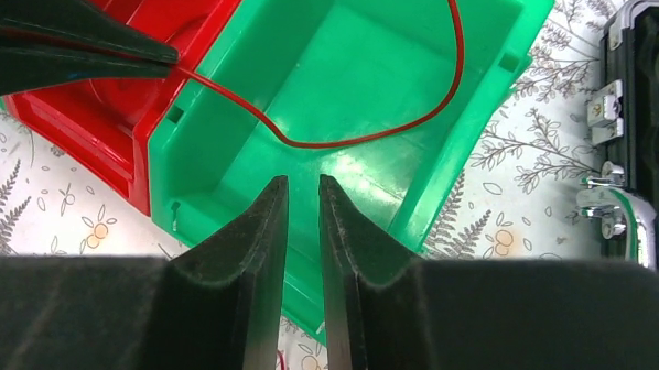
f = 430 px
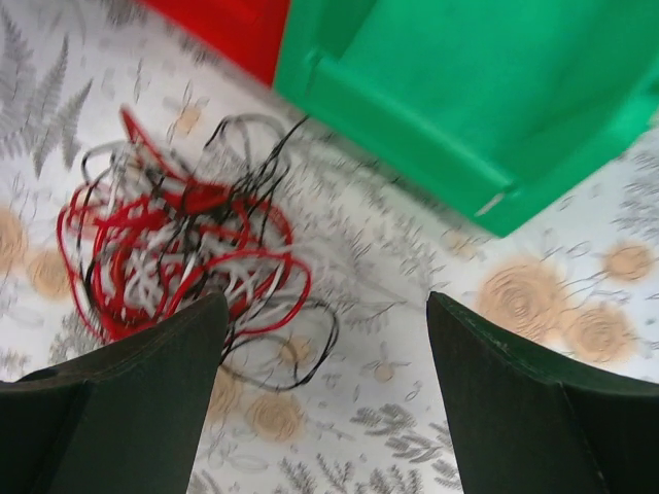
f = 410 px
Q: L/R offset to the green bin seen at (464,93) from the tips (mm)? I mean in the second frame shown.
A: Around 67 mm to the right.
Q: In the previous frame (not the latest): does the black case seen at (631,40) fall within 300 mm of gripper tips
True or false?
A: True
